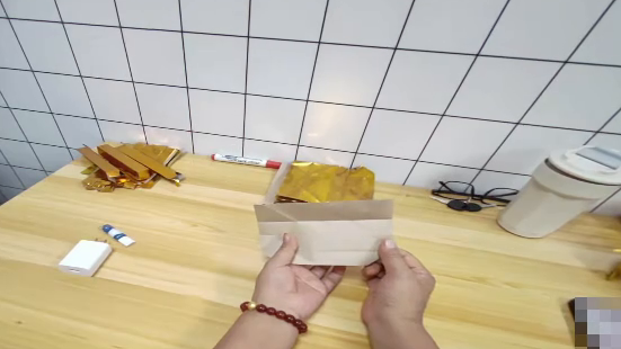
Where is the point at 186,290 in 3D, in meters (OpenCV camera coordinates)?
(-0.140, 0.174, 0.367)

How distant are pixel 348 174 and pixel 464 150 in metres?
0.178

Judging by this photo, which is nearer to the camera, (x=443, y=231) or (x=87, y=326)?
(x=87, y=326)

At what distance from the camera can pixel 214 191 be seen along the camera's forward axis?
57.8cm

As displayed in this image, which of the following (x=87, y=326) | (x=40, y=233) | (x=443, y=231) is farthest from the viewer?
(x=443, y=231)

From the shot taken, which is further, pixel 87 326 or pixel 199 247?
pixel 199 247

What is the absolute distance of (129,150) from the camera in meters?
0.652

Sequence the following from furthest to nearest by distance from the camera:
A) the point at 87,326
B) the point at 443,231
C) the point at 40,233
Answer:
the point at 443,231 > the point at 40,233 > the point at 87,326

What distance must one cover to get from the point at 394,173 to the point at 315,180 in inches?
5.93

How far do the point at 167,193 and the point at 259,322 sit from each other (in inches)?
13.84

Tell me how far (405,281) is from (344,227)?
0.099 m

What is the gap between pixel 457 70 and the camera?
1.833 feet

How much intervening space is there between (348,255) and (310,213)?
0.076m

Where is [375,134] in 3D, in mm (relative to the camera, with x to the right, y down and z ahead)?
(100, -79, 631)

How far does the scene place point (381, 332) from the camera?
32.4 cm

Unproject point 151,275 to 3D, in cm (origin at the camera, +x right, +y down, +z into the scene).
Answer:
(-18.8, 15.8, 38.0)

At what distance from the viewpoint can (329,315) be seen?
37.0 cm

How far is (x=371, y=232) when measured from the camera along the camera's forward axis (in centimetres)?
40.1

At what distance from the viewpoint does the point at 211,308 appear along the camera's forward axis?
1.141 feet

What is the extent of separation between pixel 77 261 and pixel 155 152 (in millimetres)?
364

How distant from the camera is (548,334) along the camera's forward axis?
411 mm

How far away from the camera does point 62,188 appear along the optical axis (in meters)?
0.522
